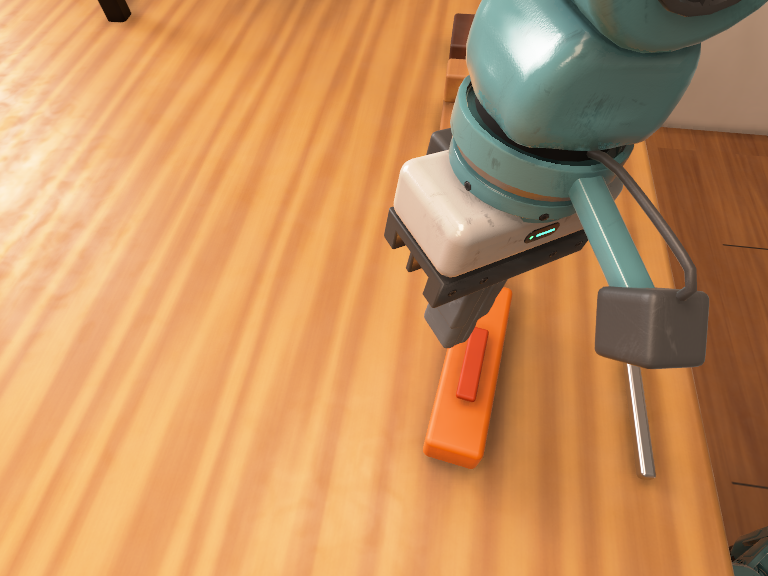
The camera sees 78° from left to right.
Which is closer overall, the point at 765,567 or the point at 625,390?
the point at 625,390

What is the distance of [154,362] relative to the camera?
50.6 cm

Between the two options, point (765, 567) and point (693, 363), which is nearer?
point (693, 363)

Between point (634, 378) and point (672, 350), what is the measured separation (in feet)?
1.24

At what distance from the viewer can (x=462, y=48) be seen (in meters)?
0.73

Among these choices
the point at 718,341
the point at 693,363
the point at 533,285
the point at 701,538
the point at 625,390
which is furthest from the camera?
the point at 718,341

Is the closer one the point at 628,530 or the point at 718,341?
the point at 628,530

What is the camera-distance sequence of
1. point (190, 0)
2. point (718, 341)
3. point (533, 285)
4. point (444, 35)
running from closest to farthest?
point (533, 285), point (444, 35), point (190, 0), point (718, 341)

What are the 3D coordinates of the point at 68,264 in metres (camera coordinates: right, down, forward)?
(-0.387, -0.029, 0.576)

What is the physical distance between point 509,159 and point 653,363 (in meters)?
0.08

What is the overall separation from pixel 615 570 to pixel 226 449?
363 millimetres

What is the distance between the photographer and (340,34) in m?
0.83

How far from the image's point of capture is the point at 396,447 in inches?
17.89

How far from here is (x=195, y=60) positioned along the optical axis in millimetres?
793

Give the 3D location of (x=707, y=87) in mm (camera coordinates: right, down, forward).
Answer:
(1154, -715, 1677)

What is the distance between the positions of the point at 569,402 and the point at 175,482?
39.0 centimetres

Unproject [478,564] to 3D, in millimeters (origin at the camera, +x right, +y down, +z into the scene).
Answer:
(81, 237, 402)

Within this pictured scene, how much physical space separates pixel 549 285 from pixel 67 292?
22.30 inches

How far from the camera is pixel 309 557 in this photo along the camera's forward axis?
407 millimetres

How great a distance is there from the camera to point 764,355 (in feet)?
4.37

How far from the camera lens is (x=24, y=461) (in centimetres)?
45.4

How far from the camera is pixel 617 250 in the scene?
0.15 metres

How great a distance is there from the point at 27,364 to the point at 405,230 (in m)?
0.50
